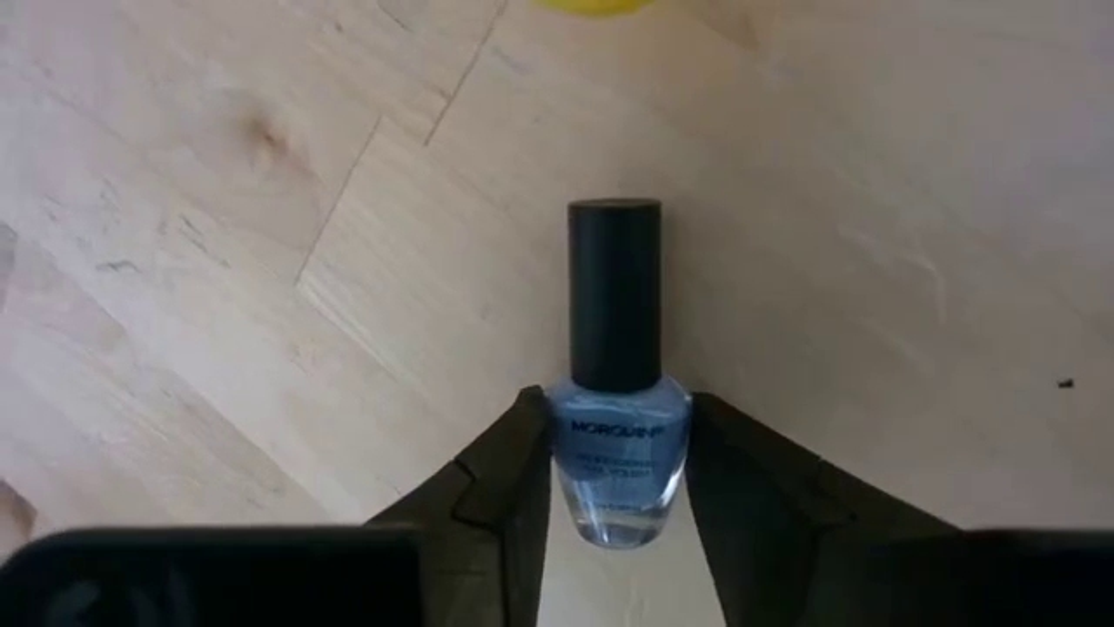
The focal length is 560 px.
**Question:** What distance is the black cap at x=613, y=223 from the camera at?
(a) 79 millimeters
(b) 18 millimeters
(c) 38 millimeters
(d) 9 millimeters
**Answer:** a

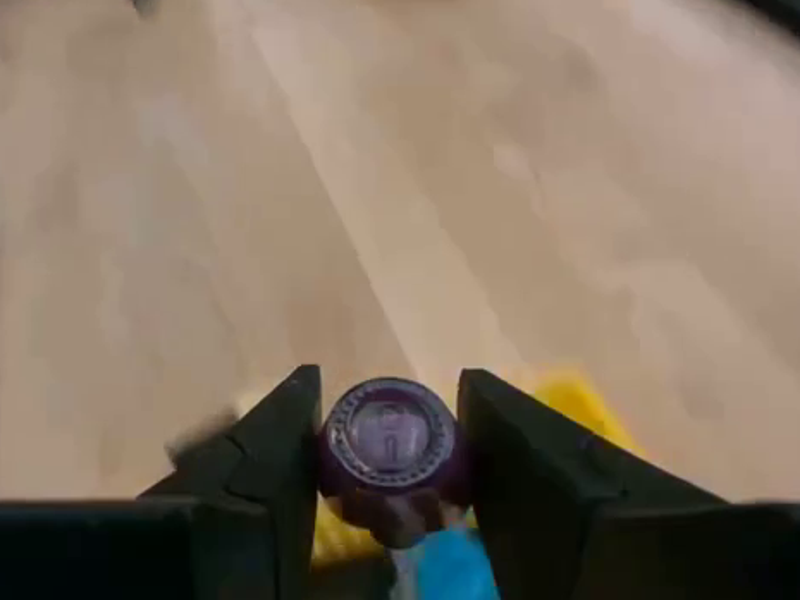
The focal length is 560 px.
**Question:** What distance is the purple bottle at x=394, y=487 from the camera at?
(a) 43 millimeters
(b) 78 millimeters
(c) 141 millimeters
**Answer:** b

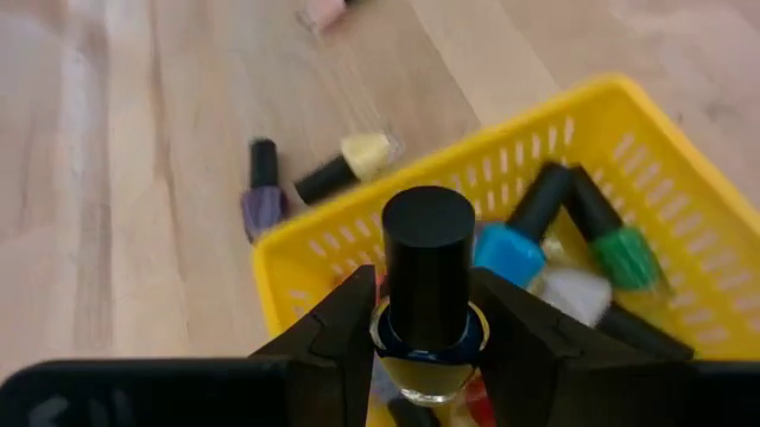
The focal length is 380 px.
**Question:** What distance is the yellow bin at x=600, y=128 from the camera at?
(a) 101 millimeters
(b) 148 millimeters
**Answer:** b

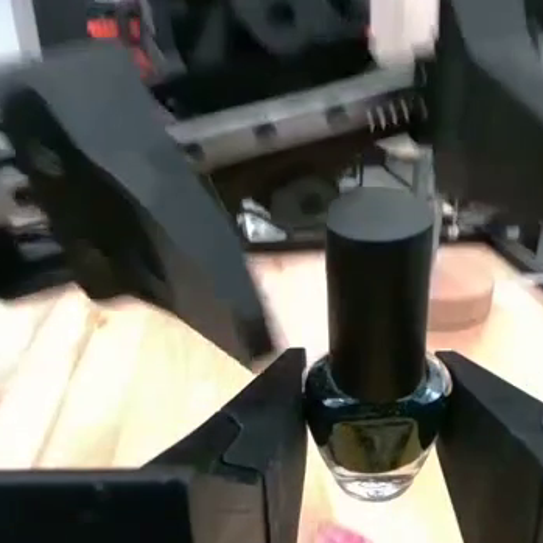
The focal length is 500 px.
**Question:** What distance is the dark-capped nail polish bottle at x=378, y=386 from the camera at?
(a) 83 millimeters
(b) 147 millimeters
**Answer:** a

